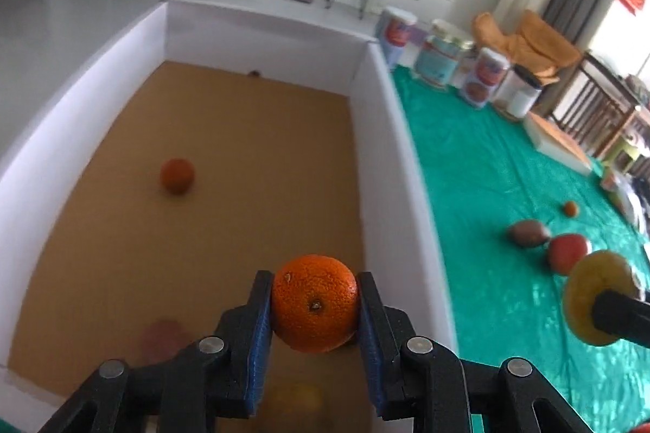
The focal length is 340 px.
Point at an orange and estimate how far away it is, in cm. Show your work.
Pixel: (314, 292)
Endpoints: (272, 304), (357, 304)
Apparent span = 357 - 272 = 85 px
True span ≈ 2.8 cm
Depth = focal length * true span / apparent span = 340 * 2.8 / 85 = 11.2 cm
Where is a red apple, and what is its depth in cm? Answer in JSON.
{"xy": [567, 248], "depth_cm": 34.3}
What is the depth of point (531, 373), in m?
0.063
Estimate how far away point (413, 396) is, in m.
0.065
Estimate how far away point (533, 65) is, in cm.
168.4
